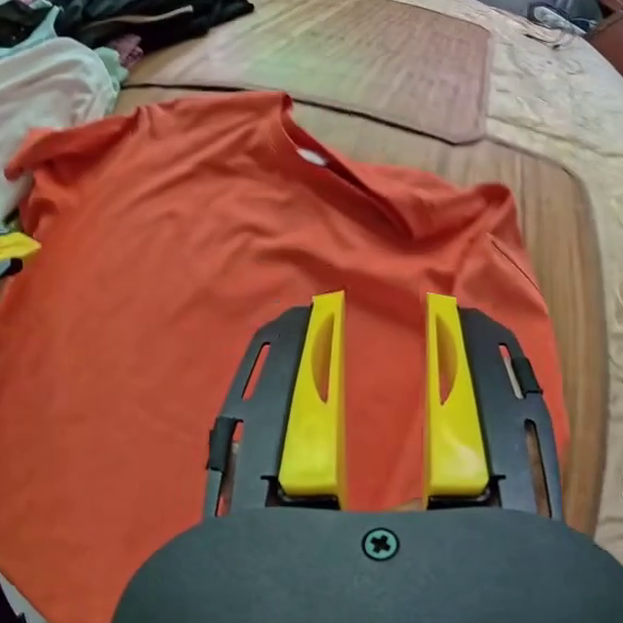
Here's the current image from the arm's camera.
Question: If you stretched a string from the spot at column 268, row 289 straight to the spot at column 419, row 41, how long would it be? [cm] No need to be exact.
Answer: 65

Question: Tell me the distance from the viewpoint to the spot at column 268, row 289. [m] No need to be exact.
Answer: 0.29

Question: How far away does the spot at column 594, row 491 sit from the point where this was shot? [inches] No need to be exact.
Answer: 7

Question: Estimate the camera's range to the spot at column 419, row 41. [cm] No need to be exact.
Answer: 48

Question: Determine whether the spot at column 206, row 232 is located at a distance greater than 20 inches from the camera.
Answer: No

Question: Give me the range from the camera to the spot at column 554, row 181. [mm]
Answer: 323

